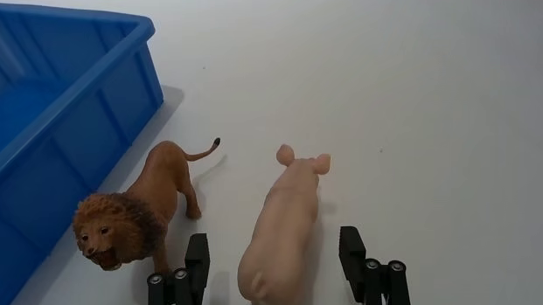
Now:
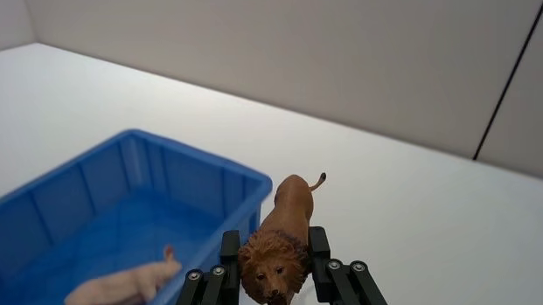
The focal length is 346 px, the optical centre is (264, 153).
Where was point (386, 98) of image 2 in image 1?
out of view
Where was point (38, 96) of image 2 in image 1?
out of view
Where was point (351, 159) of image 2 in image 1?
[265, 8]
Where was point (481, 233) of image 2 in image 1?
[400, 50]
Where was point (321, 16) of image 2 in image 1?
out of view
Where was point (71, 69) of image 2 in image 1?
out of view
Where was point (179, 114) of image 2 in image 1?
[66, 0]
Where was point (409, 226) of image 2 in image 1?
[327, 58]
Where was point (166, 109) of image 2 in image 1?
out of view
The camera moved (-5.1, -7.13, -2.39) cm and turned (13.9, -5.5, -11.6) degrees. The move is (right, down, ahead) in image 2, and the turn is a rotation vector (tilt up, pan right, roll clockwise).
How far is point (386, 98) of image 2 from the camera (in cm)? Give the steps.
Match in image 1: out of view, so can't triangulate
Depth by eye: about 49.9 cm
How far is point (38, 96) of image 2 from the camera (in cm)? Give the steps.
Match in image 1: out of view, so can't triangulate
Depth by eye: about 59.1 cm
